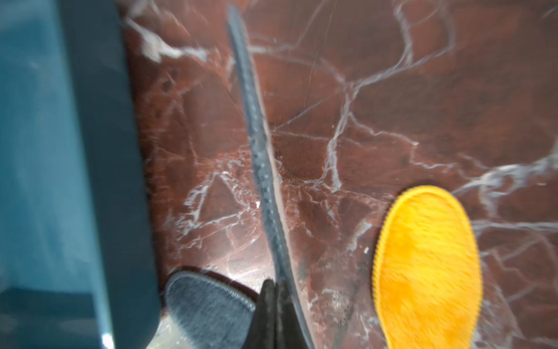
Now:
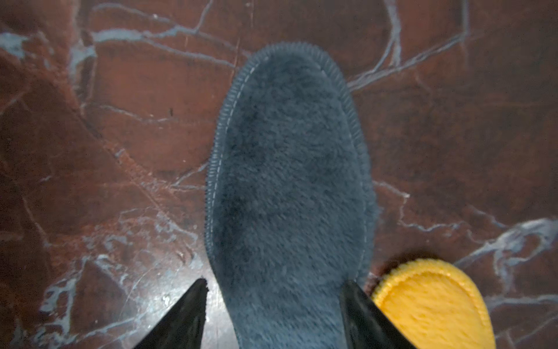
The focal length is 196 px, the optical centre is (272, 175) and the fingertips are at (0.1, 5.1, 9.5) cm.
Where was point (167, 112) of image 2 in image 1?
[274, 90]
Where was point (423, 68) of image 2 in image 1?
[425, 66]
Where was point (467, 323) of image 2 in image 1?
[454, 228]
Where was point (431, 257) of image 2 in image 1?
[430, 185]
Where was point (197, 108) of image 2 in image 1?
[291, 88]
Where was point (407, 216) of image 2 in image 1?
[415, 157]
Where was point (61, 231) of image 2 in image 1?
[205, 156]
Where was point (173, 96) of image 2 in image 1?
[278, 81]
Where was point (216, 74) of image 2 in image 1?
[303, 70]
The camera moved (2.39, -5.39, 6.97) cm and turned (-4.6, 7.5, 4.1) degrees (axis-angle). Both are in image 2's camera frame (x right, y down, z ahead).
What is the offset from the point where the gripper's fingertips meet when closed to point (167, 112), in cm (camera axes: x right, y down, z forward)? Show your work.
In image 1: (274, 90)
Lens distortion: small
Corrected for the turn = (274, 90) rotated by (4.6, -7.5, -4.1) degrees = (241, 71)
Shift in x = 241 − 167 = 74 px
Pixels from centre = 241 − 272 = -31 px
Depth = (focal length × move right − pixels from centre × move ahead) / shift = (196 × 2.39 − (-31) × 6.97) / 74 = (468.44 − (-216.07)) / 74 = 684.51 / 74 = 9.3 cm
Right of the camera ≈ -4.9 cm
Down from the camera ≈ -2.8 cm
Offset = (right, down, depth) − fingertips = (-4.9, -2.8, 9.3) − (0.1, 5.1, 9.5) = (-5.0, -7.9, -0.2) cm
Between the fingers? no
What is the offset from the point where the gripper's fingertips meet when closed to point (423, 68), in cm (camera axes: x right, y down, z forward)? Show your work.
In image 1: (425, 66)
Lens distortion: small
Corrected for the turn = (425, 66) rotated by (4.6, -7.5, -4.1) degrees = (385, 45)
Shift in x = 385 − 423 = -38 px
Pixels from centre = 385 − 272 = 113 px
Depth = (focal length × move right − pixels from centre × move ahead) / shift = (196 × 2.39 − 113 × 6.97) / (-38) = (468.44 − 787.61) / (-38) = -319.17 / (-38) = 8.4 cm
Right of the camera ≈ 6.5 cm
Down from the camera ≈ -4.3 cm
Offset = (right, down, depth) − fingertips = (6.5, -4.3, 8.4) − (0.1, 5.1, 9.5) = (6.4, -9.4, -1.1) cm
Between the fingers? no
